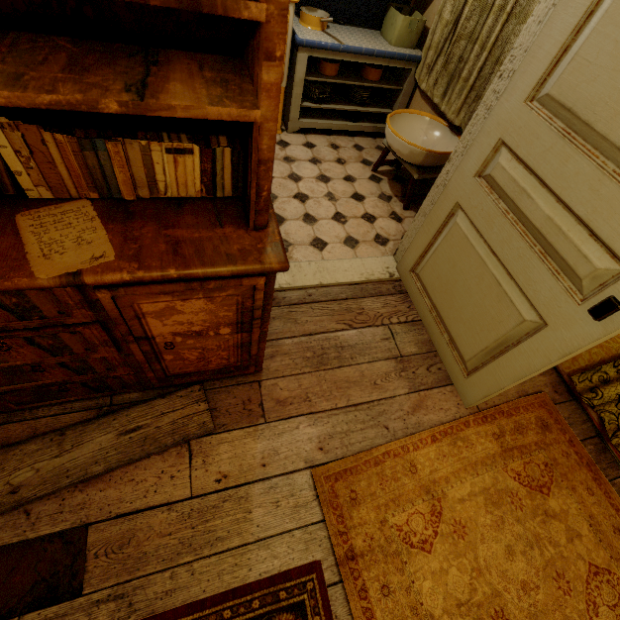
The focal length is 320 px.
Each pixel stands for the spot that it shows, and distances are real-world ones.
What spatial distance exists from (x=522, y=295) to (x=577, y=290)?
0.24 meters

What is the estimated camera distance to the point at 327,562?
4.62 ft

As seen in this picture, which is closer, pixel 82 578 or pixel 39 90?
pixel 39 90

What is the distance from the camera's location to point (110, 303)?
102 centimetres

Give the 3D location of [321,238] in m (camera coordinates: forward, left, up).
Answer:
(2.55, -0.09, 0.58)

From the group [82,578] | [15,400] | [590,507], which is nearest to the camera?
[82,578]

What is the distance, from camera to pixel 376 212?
287cm

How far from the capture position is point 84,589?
1.22 m

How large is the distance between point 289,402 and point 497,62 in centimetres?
273

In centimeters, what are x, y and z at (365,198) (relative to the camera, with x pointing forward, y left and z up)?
(296, -52, 104)

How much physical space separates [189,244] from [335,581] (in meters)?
1.51

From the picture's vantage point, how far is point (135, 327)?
118cm

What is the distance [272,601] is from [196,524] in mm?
435

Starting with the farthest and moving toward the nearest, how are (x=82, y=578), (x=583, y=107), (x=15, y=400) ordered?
1. (x=15, y=400)
2. (x=82, y=578)
3. (x=583, y=107)

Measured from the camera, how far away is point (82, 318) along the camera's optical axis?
3.50 ft

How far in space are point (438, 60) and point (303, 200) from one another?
1.76 metres

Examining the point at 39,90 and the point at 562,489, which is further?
the point at 562,489

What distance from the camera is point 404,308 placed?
2.30 m

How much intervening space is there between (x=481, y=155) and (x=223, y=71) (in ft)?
4.42

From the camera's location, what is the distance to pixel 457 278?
1.87 meters

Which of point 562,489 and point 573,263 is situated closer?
point 573,263

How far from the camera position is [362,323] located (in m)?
2.16

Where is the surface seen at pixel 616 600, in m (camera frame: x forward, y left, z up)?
(1.52, -1.46, -1.38)
